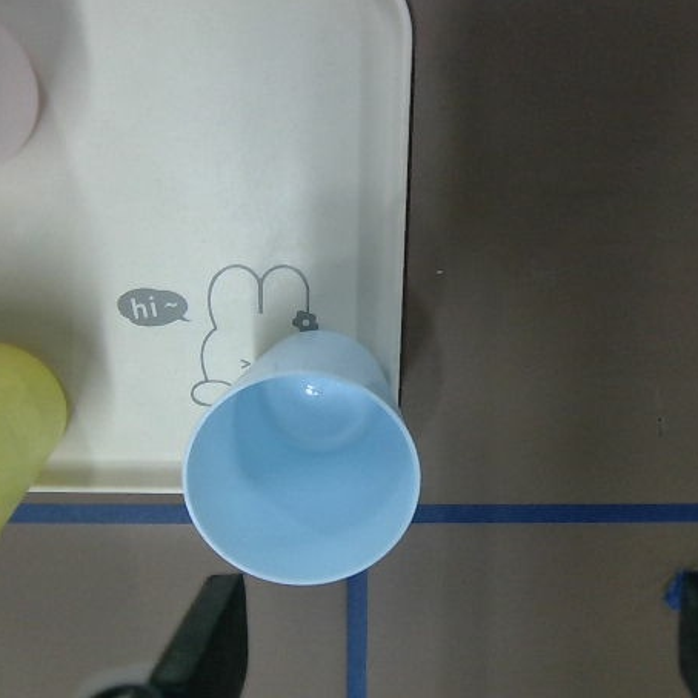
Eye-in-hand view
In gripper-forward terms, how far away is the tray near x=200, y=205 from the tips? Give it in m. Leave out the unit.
0.14
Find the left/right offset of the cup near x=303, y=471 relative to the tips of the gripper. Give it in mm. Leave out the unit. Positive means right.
-59
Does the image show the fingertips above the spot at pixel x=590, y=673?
yep
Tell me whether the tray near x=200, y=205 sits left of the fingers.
yep
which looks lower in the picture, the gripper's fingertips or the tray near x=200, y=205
the gripper's fingertips
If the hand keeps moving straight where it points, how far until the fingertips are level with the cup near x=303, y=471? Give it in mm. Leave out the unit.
134
